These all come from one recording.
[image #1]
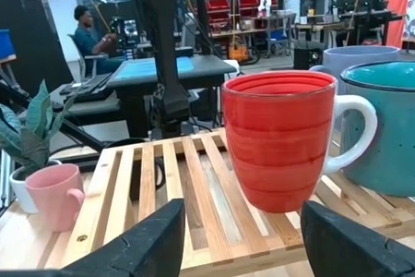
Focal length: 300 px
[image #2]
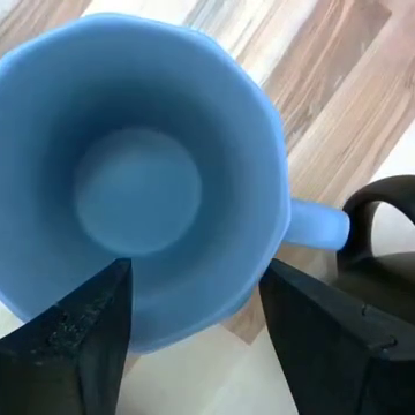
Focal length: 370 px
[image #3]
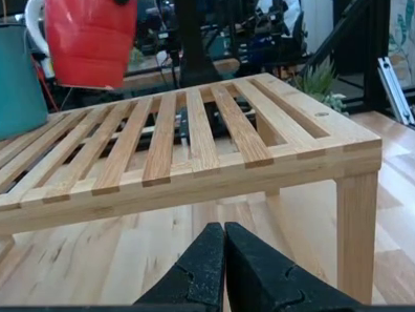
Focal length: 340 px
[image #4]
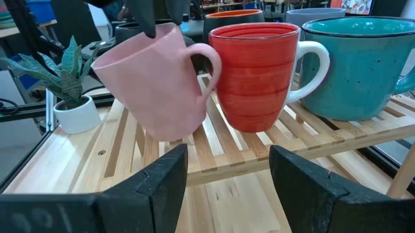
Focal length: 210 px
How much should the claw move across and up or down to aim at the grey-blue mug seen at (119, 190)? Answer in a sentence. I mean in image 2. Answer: Correction is 2.8 cm to the left and 1.1 cm up.
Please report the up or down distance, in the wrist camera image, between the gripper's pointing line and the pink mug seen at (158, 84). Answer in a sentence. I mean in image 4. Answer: The pink mug seen at (158, 84) is 2.1 cm up.
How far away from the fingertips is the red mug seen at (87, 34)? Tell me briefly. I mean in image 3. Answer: Roughly 26.7 cm.
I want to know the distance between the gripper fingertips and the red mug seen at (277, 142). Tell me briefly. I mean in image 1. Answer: Estimated at 11.8 cm.
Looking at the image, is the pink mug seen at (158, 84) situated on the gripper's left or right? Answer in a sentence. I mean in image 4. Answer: It's left for the pink mug seen at (158, 84).
